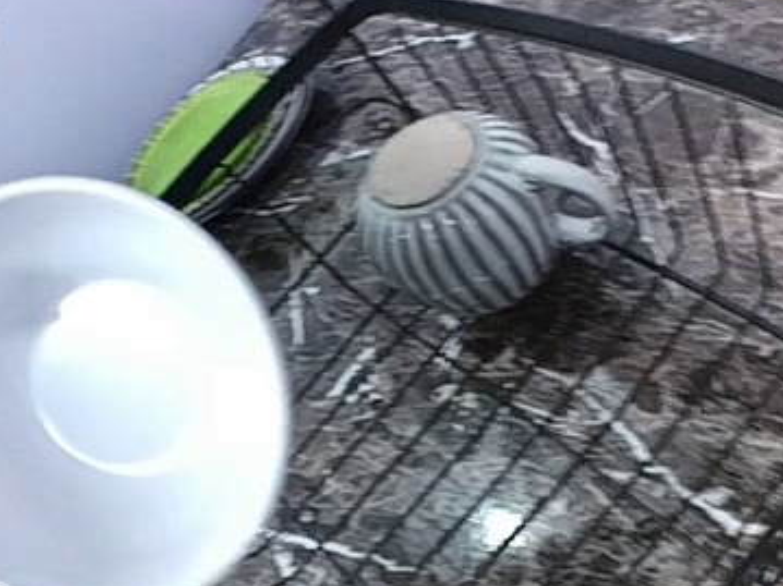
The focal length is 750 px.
(1) How far would I have to move to get from the green plate at column 197, row 116 to the grey-striped mug at column 463, row 229 in a straight line (cm)? No need to be exact. Say it as you would aloud.
Solution: Forty centimetres
(2) Need depth of the green plate at column 197, row 116 from the camera. Use cm. No need to be exact. Say it as you would aloud.
Solution: Sixty-five centimetres
(3) Any idea how wide the grey-striped mug at column 463, row 229 is (cm)? No need to be exact. Say it as you would aloud.
Solution: Ten centimetres
(4) Guess how far the grey-striped mug at column 463, row 229 is from the lens. Use cm. No need to be exact. Say it as you would aloud.
Solution: Thirty-two centimetres
